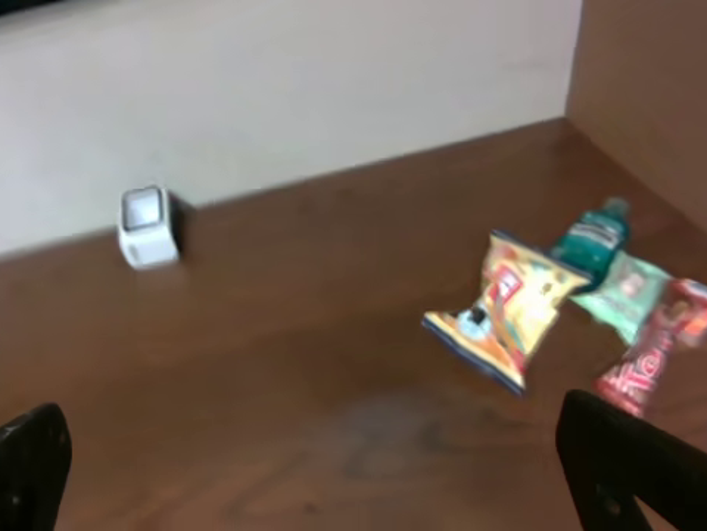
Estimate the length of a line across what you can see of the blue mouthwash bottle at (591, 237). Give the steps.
True span ≈ 7.1 cm
Endpoints: (575, 223), (613, 257)
Apparent span = √((613 − 575)² + (257 − 223)²) = 51 px
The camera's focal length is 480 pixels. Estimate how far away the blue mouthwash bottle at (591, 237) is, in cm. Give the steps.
Distance from the camera = focal length × true span / apparent span = 480 × 7.1 / 51 = 66.8 cm
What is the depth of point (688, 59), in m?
0.64
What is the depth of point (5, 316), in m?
0.81
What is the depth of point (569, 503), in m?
0.47
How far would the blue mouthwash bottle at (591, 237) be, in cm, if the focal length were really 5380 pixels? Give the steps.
Distance from the camera = focal length × true span / apparent span = 5380 × 7.1 / 51 = 749.0 cm
